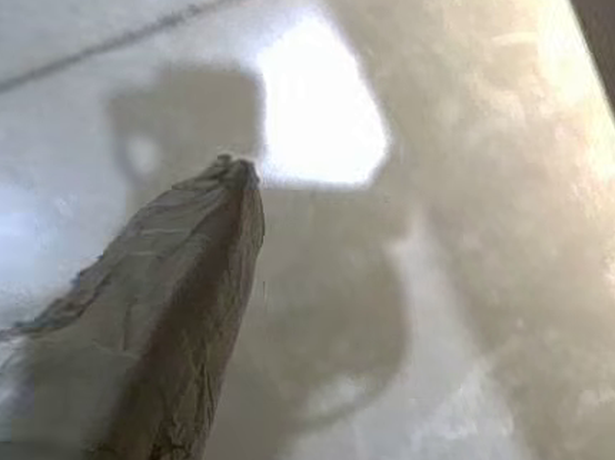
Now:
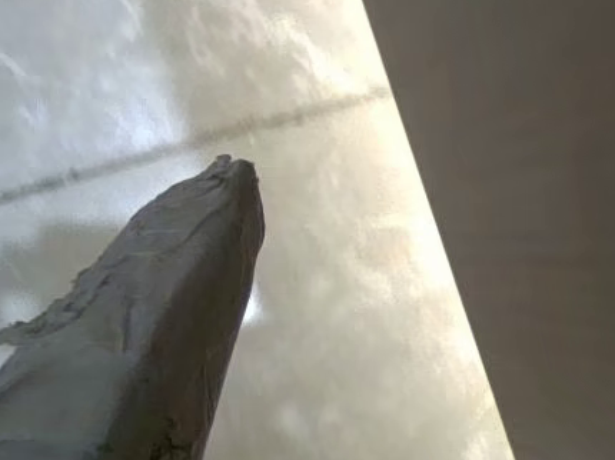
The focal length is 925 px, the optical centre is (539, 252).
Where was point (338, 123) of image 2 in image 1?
out of view
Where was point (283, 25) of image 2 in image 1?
out of view
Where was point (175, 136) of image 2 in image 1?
out of view
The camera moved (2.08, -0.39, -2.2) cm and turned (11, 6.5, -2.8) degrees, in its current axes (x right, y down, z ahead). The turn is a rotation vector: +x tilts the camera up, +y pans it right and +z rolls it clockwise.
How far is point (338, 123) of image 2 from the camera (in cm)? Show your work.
Match in image 1: out of view, so can't triangulate
Depth by eye ≈ 57.8 cm
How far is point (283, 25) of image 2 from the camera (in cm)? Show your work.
Match in image 1: out of view, so can't triangulate
Depth by eye ≈ 56.6 cm
